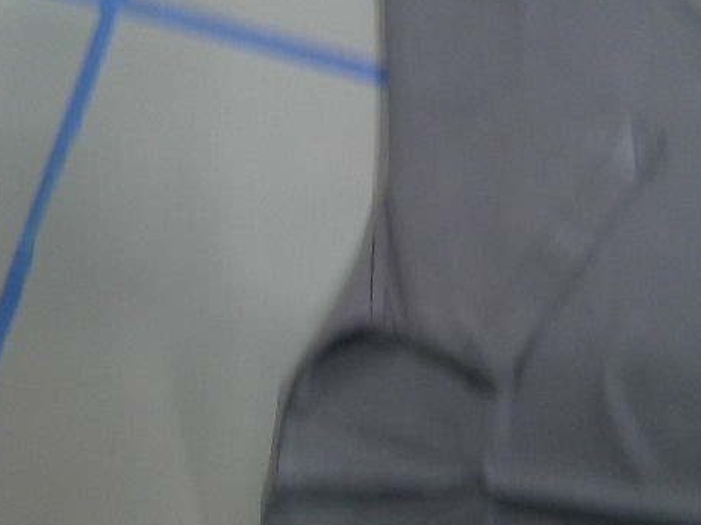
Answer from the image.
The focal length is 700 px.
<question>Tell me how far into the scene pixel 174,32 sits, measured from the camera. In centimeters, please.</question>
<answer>Approximately 38.7 centimeters.</answer>
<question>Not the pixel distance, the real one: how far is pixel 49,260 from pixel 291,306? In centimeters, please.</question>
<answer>Approximately 12.2 centimeters.</answer>
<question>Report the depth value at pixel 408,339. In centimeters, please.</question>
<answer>Approximately 35.8 centimeters.</answer>
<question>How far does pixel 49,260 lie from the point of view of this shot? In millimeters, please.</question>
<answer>Approximately 355 millimeters.</answer>
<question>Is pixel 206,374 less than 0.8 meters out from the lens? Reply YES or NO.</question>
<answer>YES.</answer>
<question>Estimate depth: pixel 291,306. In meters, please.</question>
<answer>Approximately 0.358 meters.</answer>
